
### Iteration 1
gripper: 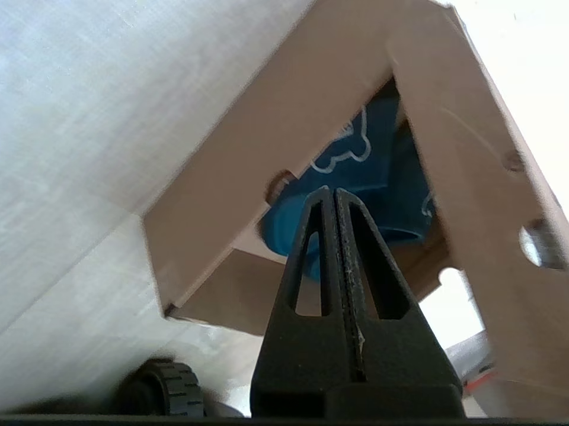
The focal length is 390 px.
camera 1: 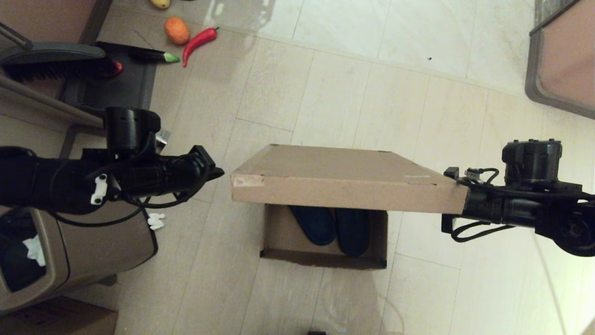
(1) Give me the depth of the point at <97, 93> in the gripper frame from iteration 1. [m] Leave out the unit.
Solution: 0.290
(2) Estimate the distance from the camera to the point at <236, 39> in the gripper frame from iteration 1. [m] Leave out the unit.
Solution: 0.301

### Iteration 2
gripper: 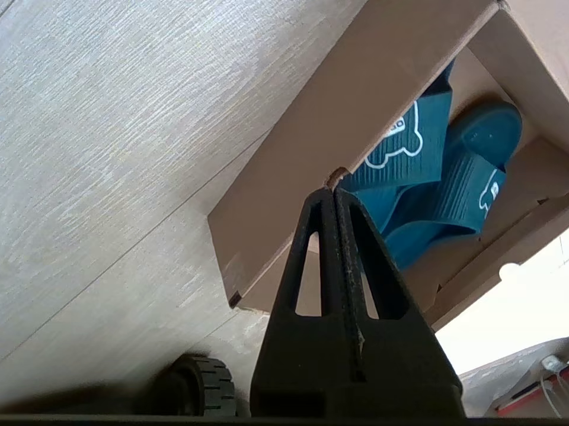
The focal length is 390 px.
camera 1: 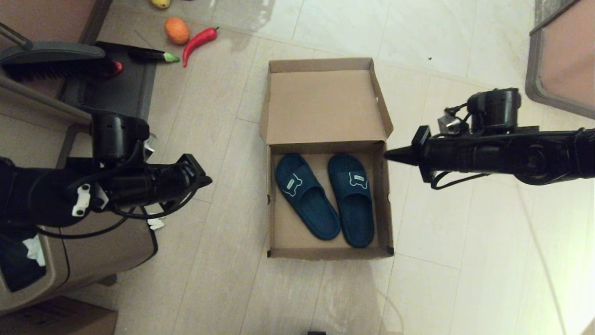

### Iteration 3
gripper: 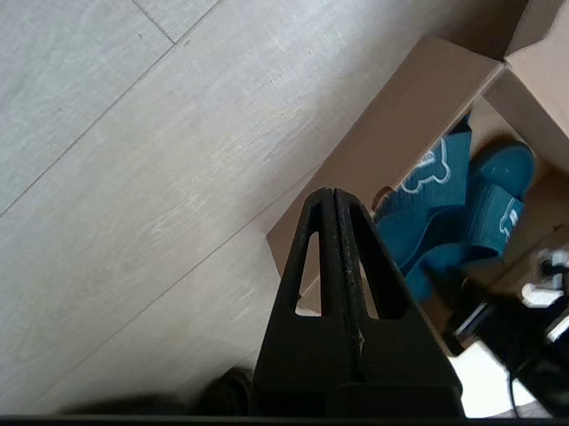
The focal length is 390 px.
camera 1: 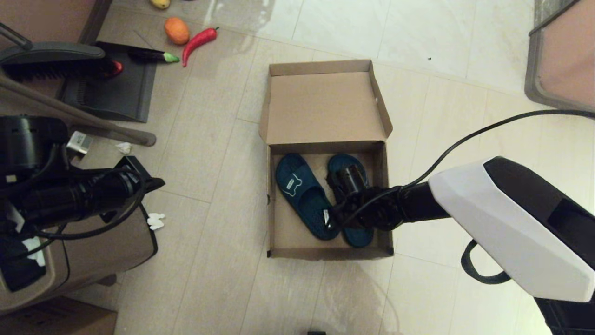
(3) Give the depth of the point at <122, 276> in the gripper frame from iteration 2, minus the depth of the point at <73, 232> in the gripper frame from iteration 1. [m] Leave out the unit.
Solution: 0.064
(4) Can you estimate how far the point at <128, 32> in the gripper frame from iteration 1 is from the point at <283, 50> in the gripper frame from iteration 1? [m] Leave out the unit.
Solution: 0.112
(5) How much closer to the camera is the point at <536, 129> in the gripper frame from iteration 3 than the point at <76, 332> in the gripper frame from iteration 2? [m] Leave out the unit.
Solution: 0.060
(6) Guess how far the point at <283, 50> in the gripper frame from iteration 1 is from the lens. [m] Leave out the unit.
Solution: 0.308
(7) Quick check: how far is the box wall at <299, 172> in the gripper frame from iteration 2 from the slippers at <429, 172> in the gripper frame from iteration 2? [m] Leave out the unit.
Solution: 0.130
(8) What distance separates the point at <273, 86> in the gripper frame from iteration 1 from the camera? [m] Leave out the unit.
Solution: 0.302
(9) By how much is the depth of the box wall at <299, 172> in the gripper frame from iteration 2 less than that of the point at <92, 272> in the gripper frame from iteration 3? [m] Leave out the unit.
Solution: 0.150
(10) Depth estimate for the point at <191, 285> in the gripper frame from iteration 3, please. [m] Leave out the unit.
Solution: 0.491
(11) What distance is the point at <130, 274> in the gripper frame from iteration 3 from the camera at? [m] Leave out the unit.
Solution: 0.461
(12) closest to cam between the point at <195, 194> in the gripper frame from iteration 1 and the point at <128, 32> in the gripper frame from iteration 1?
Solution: point at <128, 32> in the gripper frame from iteration 1
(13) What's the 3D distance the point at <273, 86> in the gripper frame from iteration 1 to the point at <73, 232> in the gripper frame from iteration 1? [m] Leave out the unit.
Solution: 0.226
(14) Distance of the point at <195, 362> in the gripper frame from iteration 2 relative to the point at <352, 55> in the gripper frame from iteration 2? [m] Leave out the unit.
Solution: 0.442
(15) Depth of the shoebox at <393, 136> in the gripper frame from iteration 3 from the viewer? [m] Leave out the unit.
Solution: 0.359
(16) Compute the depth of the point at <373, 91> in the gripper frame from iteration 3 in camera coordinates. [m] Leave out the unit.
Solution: 0.404
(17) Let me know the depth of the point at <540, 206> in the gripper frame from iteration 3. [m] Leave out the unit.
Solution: 0.502
